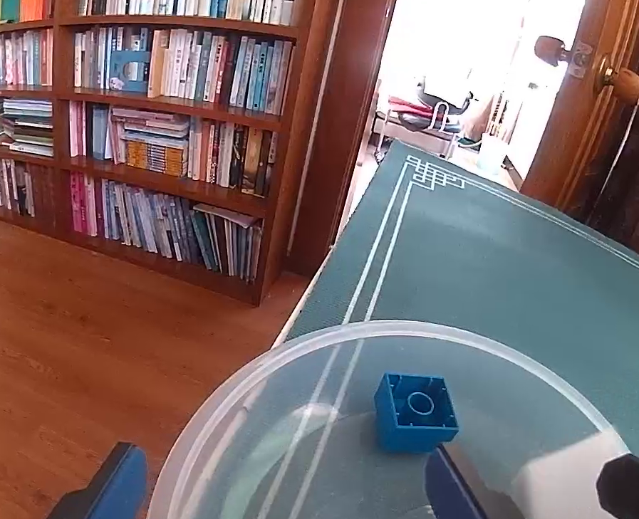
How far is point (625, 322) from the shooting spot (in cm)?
35.3

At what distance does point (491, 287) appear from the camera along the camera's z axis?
32.9cm

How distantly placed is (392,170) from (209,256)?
93.7 centimetres

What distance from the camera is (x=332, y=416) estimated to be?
0.640ft

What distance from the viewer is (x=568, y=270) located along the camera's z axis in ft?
1.322

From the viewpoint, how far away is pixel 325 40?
3.417ft

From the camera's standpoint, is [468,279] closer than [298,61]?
Yes

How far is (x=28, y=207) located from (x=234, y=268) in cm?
83.5

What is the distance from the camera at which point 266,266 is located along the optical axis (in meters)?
1.245

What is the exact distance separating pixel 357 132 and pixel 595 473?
115.4 cm

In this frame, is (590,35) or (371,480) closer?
(371,480)

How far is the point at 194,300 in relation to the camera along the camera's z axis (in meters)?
1.242

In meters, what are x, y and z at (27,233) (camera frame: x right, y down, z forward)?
(-1.052, -0.138, 1.351)

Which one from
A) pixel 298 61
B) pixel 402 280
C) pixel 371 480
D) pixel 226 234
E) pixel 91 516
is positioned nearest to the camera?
pixel 91 516

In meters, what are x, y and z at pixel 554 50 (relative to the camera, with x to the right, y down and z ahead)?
(0.355, -0.332, 0.548)

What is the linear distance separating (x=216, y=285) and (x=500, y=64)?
2599 mm

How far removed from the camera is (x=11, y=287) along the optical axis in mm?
1110

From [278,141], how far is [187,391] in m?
0.653

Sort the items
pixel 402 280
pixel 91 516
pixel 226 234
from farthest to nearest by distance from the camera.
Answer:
1. pixel 226 234
2. pixel 402 280
3. pixel 91 516

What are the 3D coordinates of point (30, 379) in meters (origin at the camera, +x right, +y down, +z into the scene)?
(-0.702, 0.265, 0.871)

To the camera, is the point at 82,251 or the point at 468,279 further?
the point at 82,251

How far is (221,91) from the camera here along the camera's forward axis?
1098 mm

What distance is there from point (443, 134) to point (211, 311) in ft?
6.273
